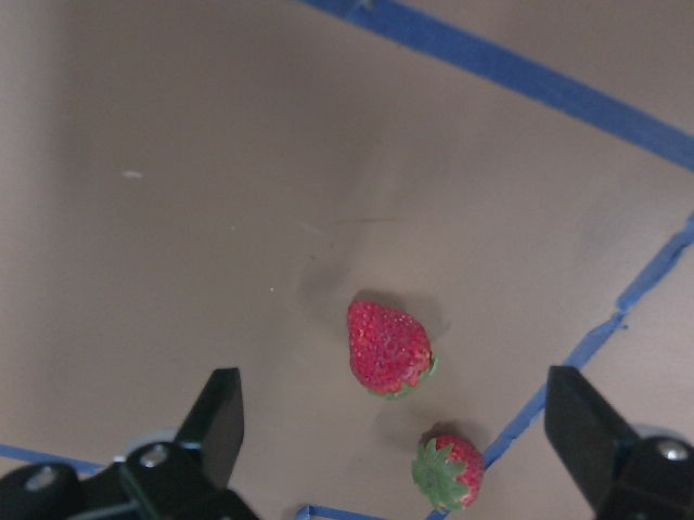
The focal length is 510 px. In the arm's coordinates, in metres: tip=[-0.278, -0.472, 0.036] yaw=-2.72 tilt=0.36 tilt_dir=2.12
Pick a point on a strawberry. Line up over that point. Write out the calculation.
Strawberry: pixel (392, 360)
Spot straight below the gripper: (385, 329)
Error right in the picture: about 0.002 m
Error up in the picture: about -0.008 m
Picture right, in the arm's axes = (cos(yaw), sin(yaw)) = (cos(-2.72), sin(-2.72)) = (-0.912, -0.409)
Picture up, in the arm's axes = (-sin(yaw), cos(yaw)) = (0.409, -0.912)
Move = error right * picture right + error up * picture up = 0.002 * (-0.912, -0.409) + (-0.008) * (0.409, -0.912) = (-0.005, 0.006) m
New position = tip + move = (-0.278, -0.472) + (-0.005, 0.006) = (-0.283, -0.466) m
Length of the move = sqrt((-0.005)^2 + 0.006^2) = 0.008 m
Lined up before moving (within 0.02 m)? 0.008 < 0.02, so yes
